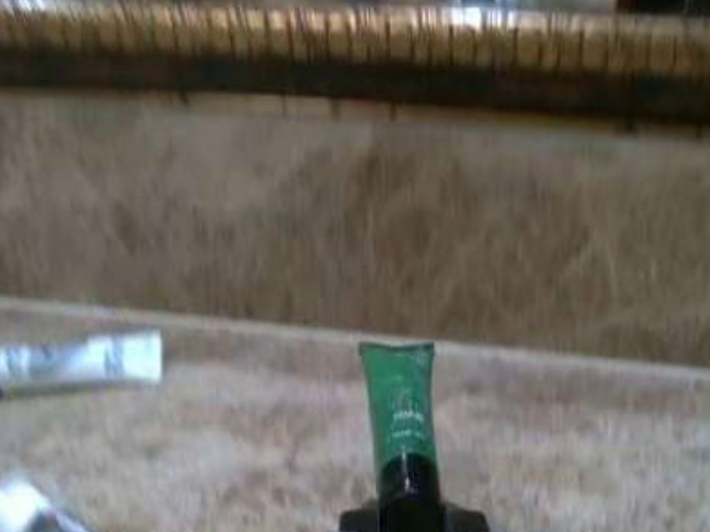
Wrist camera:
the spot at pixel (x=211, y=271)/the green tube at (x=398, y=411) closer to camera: The green tube at (x=398, y=411)
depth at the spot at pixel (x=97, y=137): 44.7 cm
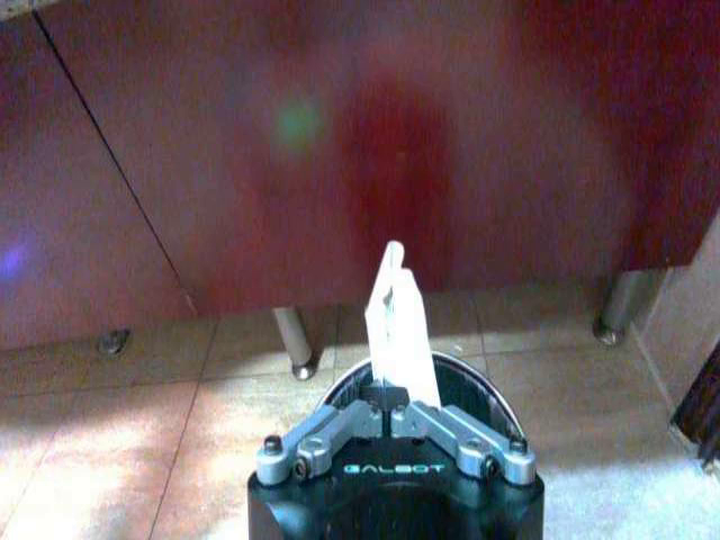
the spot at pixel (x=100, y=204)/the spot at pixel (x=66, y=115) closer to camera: The spot at pixel (x=66, y=115)
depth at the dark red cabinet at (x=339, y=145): 45.2 cm
